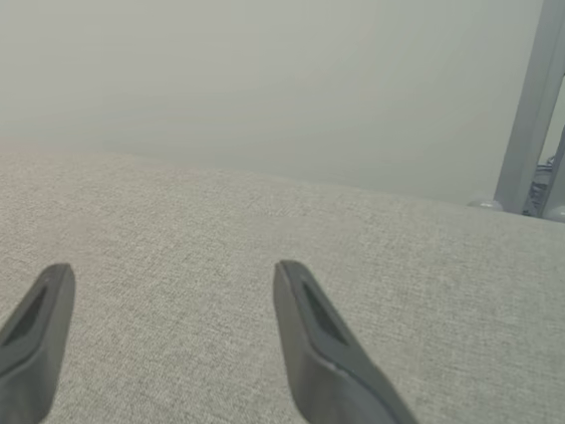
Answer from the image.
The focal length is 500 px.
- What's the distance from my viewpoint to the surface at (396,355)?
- About 19.7cm.
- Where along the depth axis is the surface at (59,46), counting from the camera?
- About 68.7cm.
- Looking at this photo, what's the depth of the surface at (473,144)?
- About 59.5cm.
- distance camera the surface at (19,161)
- About 39.0cm.
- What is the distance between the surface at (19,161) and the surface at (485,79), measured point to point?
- About 46.5cm.
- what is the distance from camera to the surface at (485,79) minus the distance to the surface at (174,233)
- About 29.2cm.
